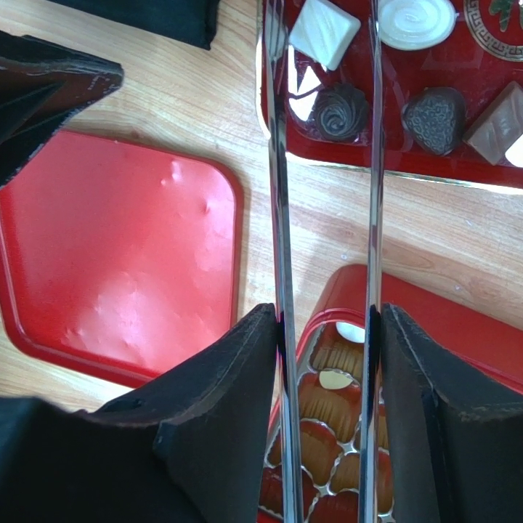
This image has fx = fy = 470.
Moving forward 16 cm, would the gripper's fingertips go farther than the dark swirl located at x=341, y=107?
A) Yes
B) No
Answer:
A
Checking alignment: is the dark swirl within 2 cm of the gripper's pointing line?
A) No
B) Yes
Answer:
B
